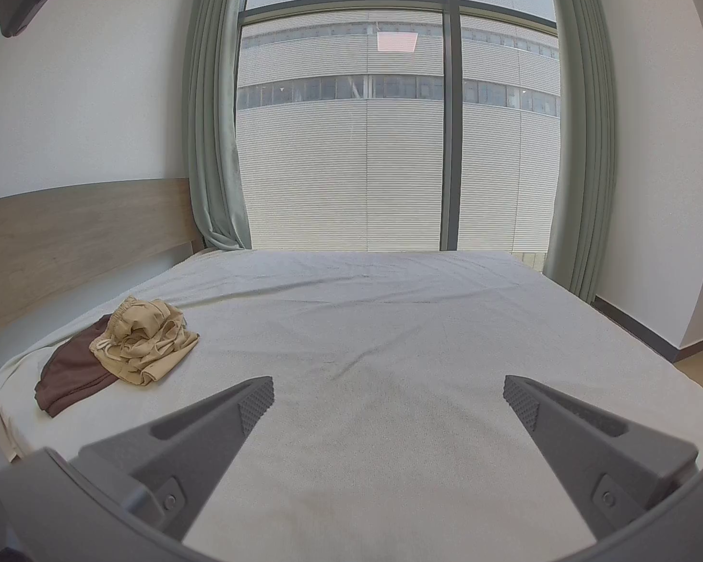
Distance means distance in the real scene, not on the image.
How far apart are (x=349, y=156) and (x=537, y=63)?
1.437 meters

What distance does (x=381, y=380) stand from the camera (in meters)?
0.493

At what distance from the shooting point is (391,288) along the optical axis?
0.925 m

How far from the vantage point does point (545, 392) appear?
0.067 metres

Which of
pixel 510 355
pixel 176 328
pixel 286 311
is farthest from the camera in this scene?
pixel 286 311

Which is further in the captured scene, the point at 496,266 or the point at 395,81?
the point at 395,81

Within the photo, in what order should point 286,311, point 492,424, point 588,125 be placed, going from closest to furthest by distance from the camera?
point 492,424
point 286,311
point 588,125

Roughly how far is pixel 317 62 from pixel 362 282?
140.1 cm

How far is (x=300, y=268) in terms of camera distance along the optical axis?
47.03 inches

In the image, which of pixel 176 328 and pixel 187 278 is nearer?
pixel 176 328

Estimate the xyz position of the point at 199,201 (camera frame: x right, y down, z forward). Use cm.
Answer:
(-94.9, -46.5, 138.2)

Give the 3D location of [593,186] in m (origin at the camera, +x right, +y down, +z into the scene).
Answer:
(1.507, -0.568, 1.034)

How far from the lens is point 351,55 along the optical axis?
3.873ft

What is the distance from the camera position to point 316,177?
1.474 metres

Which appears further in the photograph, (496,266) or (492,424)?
(496,266)

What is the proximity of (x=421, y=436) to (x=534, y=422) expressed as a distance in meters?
0.358

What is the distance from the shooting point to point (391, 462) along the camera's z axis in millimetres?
327

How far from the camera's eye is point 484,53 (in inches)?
39.69

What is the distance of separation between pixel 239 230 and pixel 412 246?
1137mm

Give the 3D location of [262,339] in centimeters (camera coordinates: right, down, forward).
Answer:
(-24.0, 15.8, 65.5)

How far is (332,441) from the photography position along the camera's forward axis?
375 millimetres

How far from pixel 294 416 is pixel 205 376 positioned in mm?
248

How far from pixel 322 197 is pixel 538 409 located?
157.9cm
